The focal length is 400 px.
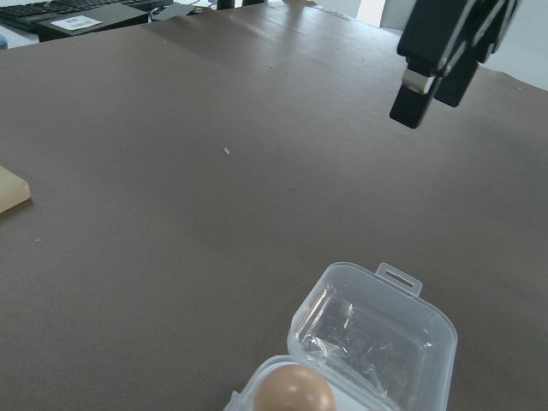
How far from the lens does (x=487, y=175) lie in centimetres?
53.2

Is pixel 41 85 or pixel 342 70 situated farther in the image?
pixel 342 70

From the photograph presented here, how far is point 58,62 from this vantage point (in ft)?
1.732

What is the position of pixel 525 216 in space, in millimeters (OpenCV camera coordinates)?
(299, 10, 474)

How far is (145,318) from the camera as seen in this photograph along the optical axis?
0.271 meters

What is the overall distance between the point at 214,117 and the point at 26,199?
0.240m

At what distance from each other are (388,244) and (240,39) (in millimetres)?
534

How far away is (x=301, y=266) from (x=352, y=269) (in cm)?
4.6

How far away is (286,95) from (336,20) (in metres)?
0.533

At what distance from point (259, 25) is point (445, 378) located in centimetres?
77.7

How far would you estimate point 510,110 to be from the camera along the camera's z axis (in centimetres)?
75.6

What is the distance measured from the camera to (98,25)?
0.752 metres

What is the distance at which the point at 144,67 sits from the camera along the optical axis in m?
0.571

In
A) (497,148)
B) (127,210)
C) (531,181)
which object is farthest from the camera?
(497,148)

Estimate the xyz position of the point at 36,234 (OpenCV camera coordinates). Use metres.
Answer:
(-0.184, 0.020, 0.307)

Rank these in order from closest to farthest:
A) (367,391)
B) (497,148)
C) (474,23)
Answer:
(474,23), (367,391), (497,148)

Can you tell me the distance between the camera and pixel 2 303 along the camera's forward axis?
25.9cm

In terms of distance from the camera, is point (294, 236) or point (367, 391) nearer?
point (367, 391)

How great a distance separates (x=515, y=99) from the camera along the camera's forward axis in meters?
0.812

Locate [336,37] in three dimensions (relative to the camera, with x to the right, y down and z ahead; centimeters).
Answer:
(13.9, -38.1, 89.0)

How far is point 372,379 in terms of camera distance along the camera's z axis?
0.873 feet

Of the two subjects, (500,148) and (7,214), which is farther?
(500,148)

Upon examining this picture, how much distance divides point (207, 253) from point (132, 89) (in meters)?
0.295
